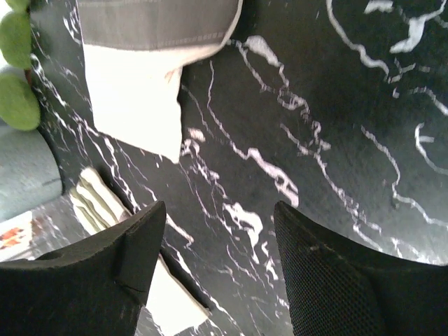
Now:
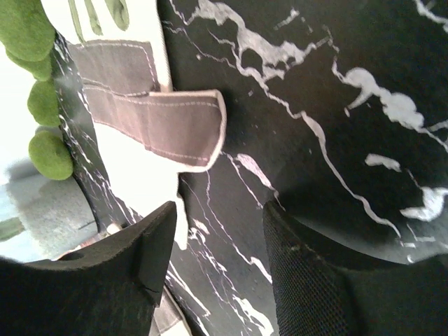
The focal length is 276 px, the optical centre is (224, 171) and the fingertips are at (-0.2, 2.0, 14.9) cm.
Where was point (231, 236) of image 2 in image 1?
[229, 134]
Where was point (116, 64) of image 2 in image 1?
out of view
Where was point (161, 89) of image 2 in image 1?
out of view
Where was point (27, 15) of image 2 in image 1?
out of view
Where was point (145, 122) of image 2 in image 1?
[155, 18]
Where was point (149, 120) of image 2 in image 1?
[160, 14]
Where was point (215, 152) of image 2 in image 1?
[226, 35]
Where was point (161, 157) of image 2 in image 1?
[167, 52]
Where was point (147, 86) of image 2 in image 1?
out of view
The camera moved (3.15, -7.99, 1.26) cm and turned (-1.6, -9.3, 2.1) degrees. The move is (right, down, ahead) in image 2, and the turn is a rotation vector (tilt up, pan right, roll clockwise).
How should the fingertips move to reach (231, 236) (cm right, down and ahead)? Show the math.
Same point in image 1: (229, 134)
Lens distortion: small
Without the rotation = (229, 134) rotated by (1.6, 9.3, -2.1) degrees = (273, 124)
Shift in y = 124 - 236 = -112 px
Pixels from centre = 124 - 171 = -47 px
Depth = (focal length · move down - pixels from centre · move ahead) / shift = (276 · (-7.99) - (-47) · 1.26) / (-112) = (-2205.24 - (-59.22)) / (-112) = -2146.02 / (-112) = 19.2 cm
Right of the camera = (x - centre x) · depth / focal length = (231 - 224) · 19.2 / 276 = 0.5 cm
Down from the camera = (y - centre y) · depth / focal length = (236 - 171) · 19.2 / 276 = 4.5 cm
From the fingertips = (right, down, depth) - fingertips = (0.5, 4.5, 19.2) - (-0.2, 2.0, 14.9) = (0.7, 2.5, 4.3) cm
Is that point where the fingertips would close? no
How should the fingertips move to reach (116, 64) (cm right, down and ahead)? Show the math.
Same point in image 1: out of view, so can't triangulate
Estimated depth ≈ 18.9 cm
Right of the camera = (x - centre x) · depth / focal length = (116 - 224) · 18.9 / 276 = -7.4 cm
Down from the camera = (y - centre y) · depth / focal length = (64 - 171) · 18.9 / 276 = -7.3 cm
From the fingertips = (right, down, depth) - fingertips = (-7.4, -7.3, 18.9) - (-0.2, 2.0, 14.9) = (-7.2, -9.3, 4.0) cm
Is that point where the fingertips would close? no
